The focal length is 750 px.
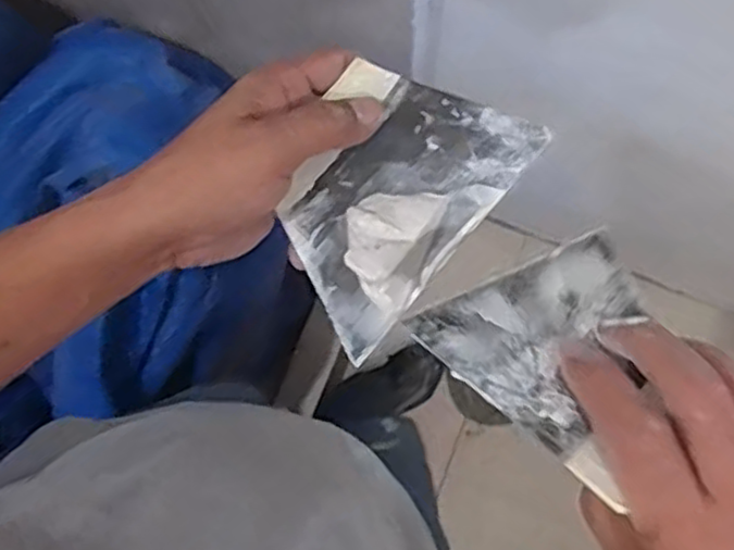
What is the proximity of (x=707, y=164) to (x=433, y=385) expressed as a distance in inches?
30.43

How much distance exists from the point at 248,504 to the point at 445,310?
0.175 meters

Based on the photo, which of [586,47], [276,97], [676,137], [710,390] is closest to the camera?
[710,390]

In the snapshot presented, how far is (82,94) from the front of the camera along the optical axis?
945mm

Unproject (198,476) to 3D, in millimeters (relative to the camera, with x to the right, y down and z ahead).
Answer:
(-87, 103, 410)

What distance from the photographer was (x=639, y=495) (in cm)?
27.3

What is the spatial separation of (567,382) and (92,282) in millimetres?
221

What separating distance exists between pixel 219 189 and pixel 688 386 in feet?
0.671

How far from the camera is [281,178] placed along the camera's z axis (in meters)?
0.338

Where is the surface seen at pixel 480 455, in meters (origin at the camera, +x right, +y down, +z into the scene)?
(0.212, 0.329, 1.429)

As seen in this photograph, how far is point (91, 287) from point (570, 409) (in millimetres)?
225

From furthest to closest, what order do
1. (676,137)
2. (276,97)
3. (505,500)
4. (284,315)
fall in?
(505,500)
(284,315)
(676,137)
(276,97)

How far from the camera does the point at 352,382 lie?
1403mm

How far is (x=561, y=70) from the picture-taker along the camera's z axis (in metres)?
0.707

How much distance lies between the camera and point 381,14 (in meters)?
0.682

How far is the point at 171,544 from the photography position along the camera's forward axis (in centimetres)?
36.7

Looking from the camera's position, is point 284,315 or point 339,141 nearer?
point 339,141

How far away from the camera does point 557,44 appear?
2.232ft

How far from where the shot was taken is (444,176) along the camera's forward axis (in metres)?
0.358

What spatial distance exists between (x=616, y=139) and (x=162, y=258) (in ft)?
1.863

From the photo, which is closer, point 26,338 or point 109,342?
point 26,338

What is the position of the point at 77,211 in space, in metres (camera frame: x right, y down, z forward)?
(-0.129, -0.030, 0.341)

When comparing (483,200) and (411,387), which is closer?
(483,200)
